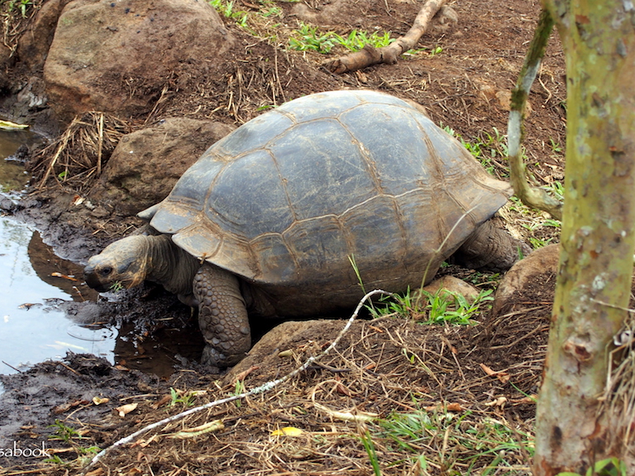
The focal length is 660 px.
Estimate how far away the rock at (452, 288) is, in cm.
414.5
